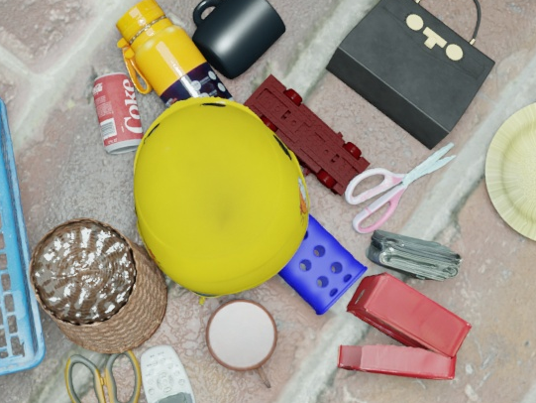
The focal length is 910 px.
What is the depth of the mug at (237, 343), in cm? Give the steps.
Opposite edges: (223, 303), (270, 388)
Physical size across the line of sight: about 12.1 cm
Size in pixels = sqrt((270 - 223)^2 + (388 - 303)^2) = 97 px
Depth = focal length * physical size / size in pixels = 910 * 12.1 / 97 = 113.5 cm
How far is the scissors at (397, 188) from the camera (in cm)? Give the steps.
Opposite edges: (357, 232), (453, 143)
Physical size across the line of sight: about 16.8 cm
Size in pixels = sqrt((453 - 357)^2 + (232 - 143)^2) = 131 px
Depth = focal length * physical size / size in pixels = 910 * 16.8 / 131 = 116.7 cm
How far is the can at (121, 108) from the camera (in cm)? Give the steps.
Opposite edges: (110, 73), (126, 152)
Physical size across the line of sight: about 10.4 cm
Size in pixels = sqrt((126 - 110)^2 + (152 - 73)^2) = 81 px
Depth = focal length * physical size / size in pixels = 910 * 10.4 / 81 = 116.8 cm
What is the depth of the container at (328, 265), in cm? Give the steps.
Opposite edges: (308, 216), (366, 271)
Physical size across the line of sight: about 10.1 cm
Size in pixels = sqrt((366 - 308)^2 + (271 - 216)^2) = 80 px
Depth = focal length * physical size / size in pixels = 910 * 10.1 / 80 = 114.9 cm
